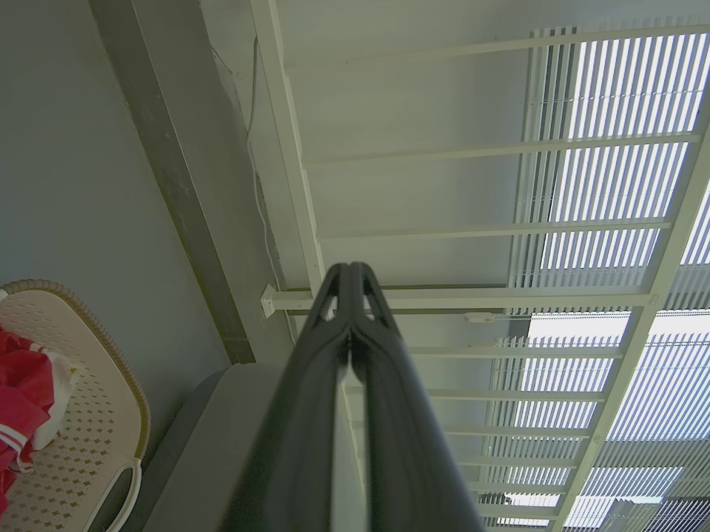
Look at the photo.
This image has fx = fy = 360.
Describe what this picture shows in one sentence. A dark gripper points into a space with pale beams and bright slatted openings on the right, and a perforated cream basket holding red and white fabric at the lower left.
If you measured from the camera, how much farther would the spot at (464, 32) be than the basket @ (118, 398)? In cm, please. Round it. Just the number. 35
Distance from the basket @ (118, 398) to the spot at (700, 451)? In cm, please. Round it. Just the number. 196
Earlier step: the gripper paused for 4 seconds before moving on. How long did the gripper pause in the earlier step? 4 seconds
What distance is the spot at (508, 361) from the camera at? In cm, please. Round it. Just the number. 114
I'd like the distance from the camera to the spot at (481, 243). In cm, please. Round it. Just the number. 105
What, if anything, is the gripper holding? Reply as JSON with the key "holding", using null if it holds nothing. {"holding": null}
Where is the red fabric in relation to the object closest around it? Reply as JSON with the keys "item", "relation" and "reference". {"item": "red fabric", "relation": "in", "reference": "basket"}
